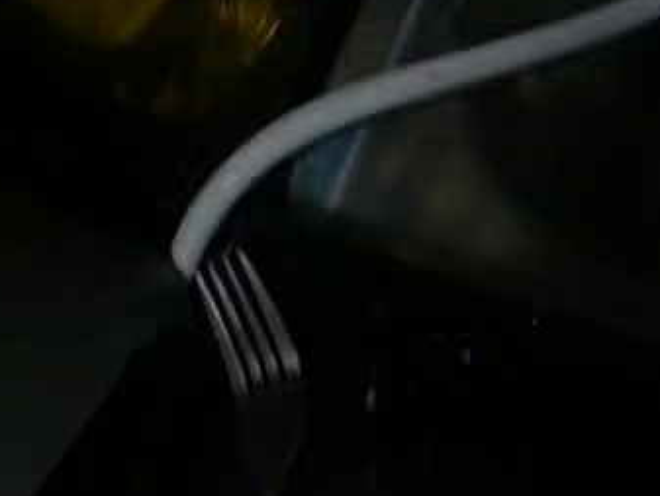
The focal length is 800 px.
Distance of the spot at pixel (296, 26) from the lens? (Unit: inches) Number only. 10.2
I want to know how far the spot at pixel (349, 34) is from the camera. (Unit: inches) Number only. 9.8
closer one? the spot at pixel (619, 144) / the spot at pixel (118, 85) spot at pixel (118, 85)
